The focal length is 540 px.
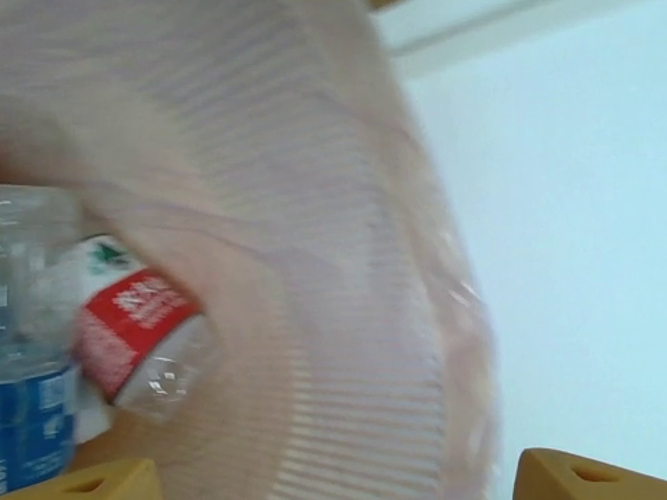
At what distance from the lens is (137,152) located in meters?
0.231

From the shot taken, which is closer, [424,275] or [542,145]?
[424,275]

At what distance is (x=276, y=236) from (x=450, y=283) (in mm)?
77

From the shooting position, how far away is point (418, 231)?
20.1cm

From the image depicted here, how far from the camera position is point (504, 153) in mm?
494

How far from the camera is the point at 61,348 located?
222mm

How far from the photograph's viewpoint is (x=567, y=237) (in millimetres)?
505

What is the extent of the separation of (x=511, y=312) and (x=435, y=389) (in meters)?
0.393

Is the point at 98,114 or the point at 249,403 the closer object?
the point at 98,114

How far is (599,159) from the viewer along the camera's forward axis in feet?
1.487

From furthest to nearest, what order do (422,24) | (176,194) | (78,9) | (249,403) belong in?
(422,24)
(249,403)
(176,194)
(78,9)

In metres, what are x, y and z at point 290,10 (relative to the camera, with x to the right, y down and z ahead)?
(-0.013, -0.073, 0.169)

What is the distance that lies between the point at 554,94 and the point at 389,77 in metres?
0.317

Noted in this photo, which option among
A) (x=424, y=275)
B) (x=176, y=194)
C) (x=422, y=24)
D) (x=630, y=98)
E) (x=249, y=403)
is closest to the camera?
(x=424, y=275)

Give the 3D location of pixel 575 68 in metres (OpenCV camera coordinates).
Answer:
(0.188, -0.140, 0.427)

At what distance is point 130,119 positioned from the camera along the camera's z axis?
0.217 metres

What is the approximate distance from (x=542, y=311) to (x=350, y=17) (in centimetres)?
46.7

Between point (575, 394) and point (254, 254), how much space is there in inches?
19.55

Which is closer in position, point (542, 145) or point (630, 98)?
point (630, 98)

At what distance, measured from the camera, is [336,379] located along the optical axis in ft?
0.832

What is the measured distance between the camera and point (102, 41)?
0.599 ft

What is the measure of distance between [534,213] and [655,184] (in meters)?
0.102

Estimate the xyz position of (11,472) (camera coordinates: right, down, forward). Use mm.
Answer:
(-124, 86, 201)
